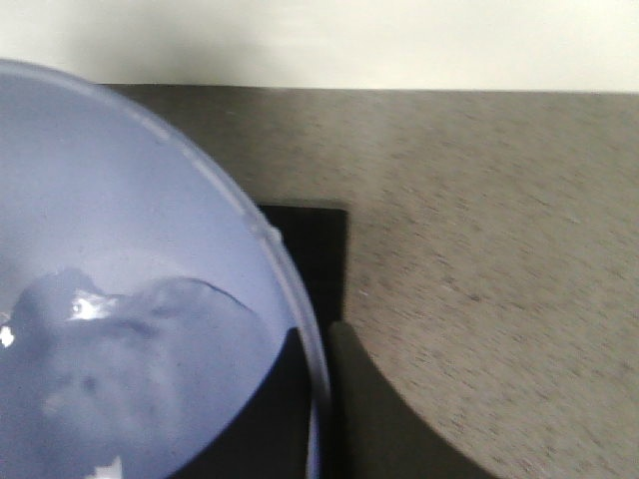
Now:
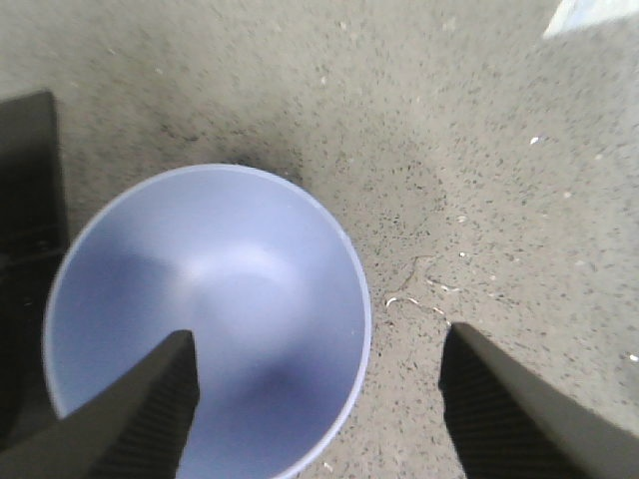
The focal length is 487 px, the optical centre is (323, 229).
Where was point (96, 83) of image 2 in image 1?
[390, 215]
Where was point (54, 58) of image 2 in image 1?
[355, 179]
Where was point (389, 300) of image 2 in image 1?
out of view
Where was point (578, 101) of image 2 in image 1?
out of view
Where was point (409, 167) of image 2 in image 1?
out of view
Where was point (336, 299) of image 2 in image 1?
out of view
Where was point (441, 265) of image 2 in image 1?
out of view
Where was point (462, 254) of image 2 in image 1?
out of view
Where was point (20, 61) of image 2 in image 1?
[323, 171]
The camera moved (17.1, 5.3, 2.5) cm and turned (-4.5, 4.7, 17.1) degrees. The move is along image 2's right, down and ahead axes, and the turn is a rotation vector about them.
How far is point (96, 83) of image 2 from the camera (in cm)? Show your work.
Match in image 1: (390, 215)
Lens distortion: small
With the camera's turn undone = (390, 215) rotated by (4.5, -4.7, -17.1) degrees = (338, 164)
Parallax in x = 338 − 96 = 242 px
Pixels from centre = 338 − 323 = 15 px
Depth = (focal length × move right − pixels from centre × move ahead) ÷ parallax = (487 × 17.1 − 15 × 2.5) ÷ 242 = (8327.7 − 37.5) ÷ 242 = 8290.2 ÷ 242 = 34.3 cm
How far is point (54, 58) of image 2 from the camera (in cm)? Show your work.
Match in image 1: (355, 179)
Lens distortion: small
With the camera's turn undone = (355, 179) rotated by (4.5, -4.7, -17.1) degrees = (294, 139)
Parallax in x = 294 − 54 = 240 px
Pixels from centre = 294 − 323 = -29 px
Depth = (focal length × move right − pixels from centre × move ahead) ÷ parallax = (487 × 17.1 − (-29) × 2.5) ÷ 240 = (8327.7 − (-72.5)) ÷ 240 = 8400.2 ÷ 240 = 35.0 cm
